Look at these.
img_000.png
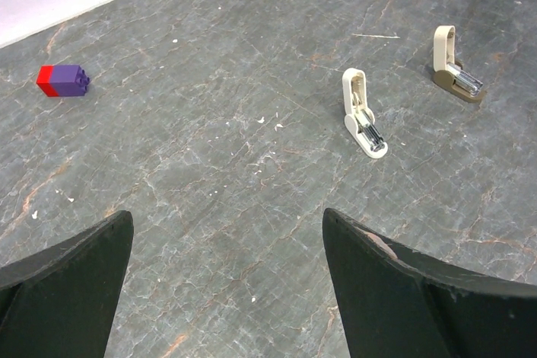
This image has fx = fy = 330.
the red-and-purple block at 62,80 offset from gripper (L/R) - left: 230 millimetres
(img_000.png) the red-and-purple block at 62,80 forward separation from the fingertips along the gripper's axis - 315 millimetres
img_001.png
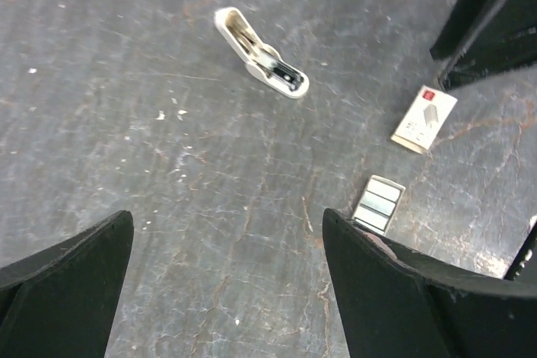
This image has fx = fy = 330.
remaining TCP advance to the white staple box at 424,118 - 141 millimetres
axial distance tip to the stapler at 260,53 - 225 millimetres
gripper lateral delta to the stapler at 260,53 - right: 34 millimetres
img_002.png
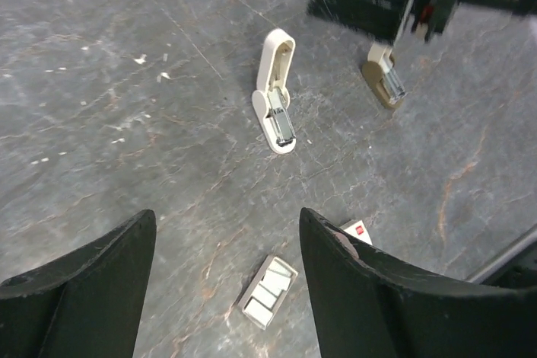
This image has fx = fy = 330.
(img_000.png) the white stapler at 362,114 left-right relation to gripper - right
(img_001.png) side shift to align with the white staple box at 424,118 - right: 174 millimetres
